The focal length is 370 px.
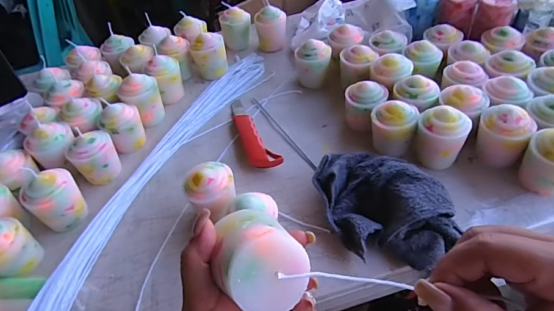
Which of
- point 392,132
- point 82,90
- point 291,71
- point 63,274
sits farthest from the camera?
point 291,71

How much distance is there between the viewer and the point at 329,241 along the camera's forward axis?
41.2 centimetres

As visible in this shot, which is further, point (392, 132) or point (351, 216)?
point (392, 132)

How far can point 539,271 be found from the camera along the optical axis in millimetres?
166

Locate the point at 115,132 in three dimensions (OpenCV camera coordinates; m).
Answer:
(-0.223, -0.032, 0.510)

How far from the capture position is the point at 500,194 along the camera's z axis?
1.439ft

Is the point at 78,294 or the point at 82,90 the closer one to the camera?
the point at 78,294

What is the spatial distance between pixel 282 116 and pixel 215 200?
0.694ft

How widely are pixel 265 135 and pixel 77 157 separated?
24.7 cm

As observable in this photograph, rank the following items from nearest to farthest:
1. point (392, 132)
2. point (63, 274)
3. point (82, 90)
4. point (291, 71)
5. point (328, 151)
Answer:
point (63, 274), point (392, 132), point (328, 151), point (82, 90), point (291, 71)

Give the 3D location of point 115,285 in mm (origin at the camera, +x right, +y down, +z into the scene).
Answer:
(-177, 143, 407)

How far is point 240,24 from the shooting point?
68.1 cm

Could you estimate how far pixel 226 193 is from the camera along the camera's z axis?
16.18 inches

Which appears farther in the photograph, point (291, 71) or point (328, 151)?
point (291, 71)

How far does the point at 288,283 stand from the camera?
0.707ft

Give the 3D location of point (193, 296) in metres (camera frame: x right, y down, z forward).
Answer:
(-0.051, 0.087, 0.229)

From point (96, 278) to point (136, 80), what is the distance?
0.280 meters

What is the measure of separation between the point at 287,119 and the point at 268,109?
3.9 centimetres

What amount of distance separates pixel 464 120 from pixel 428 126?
1.61 inches

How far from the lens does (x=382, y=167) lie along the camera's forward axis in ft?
1.376

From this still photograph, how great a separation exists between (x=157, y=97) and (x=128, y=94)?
0.041 metres

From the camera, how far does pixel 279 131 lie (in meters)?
0.546

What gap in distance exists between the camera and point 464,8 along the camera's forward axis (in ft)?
1.934
